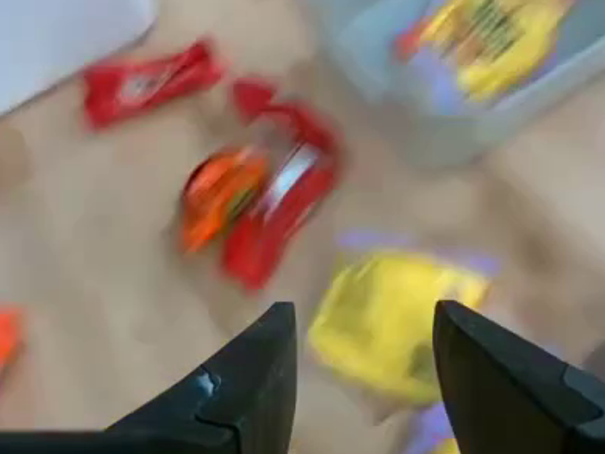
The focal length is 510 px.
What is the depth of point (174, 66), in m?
0.311
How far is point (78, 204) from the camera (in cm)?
30.1
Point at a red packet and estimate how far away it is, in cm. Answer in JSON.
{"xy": [131, 87], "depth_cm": 30.7}
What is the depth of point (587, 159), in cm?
28.5
